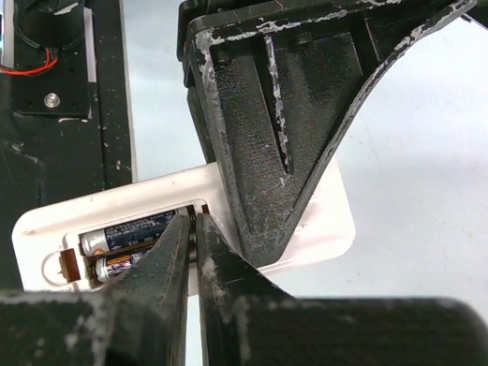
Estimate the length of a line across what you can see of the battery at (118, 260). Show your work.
Physical size ≈ 1.9 cm
Endpoints: (96, 274), (142, 247)
Size in the image = sqrt((142 - 96)^2 + (274 - 247)^2) = 53 px
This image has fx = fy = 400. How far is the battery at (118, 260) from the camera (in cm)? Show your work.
Depth = focal length * physical size / size in the image = 400 * 1.9 / 53 = 14.3 cm
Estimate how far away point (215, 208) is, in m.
0.151
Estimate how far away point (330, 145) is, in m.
0.142
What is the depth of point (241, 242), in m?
0.143
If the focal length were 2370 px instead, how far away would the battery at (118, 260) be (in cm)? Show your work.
Depth = focal length * physical size / size in the image = 2370 * 1.9 / 53 = 85.0 cm
